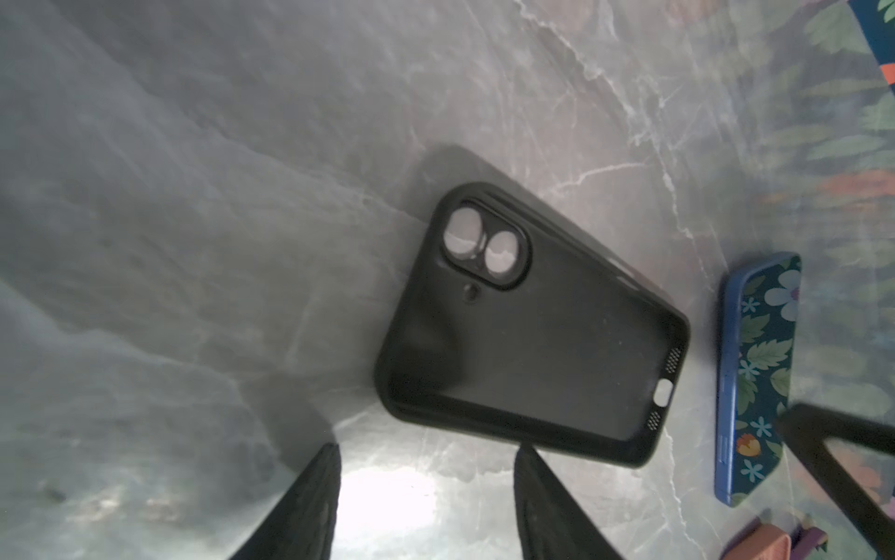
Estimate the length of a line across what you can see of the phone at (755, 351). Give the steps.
True span ≈ 14.7 cm
Opposite edges: (742, 499), (764, 259)
Span in the image = √((764 - 742)² + (499 - 259)²) = 241 px
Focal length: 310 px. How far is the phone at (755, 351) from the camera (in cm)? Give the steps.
Distance = focal length × true span / span in the image = 310 × 14.7 / 241 = 18.9 cm
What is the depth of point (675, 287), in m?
0.164
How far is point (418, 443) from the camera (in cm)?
11.1
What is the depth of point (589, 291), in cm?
13.8
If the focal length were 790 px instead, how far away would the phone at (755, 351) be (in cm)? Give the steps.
Distance = focal length × true span / span in the image = 790 × 14.7 / 241 = 48.2 cm
